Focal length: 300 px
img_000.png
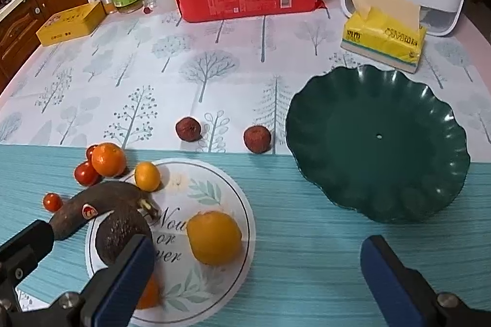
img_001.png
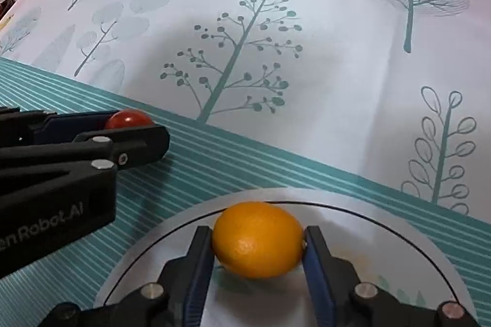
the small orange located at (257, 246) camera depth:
10.3cm
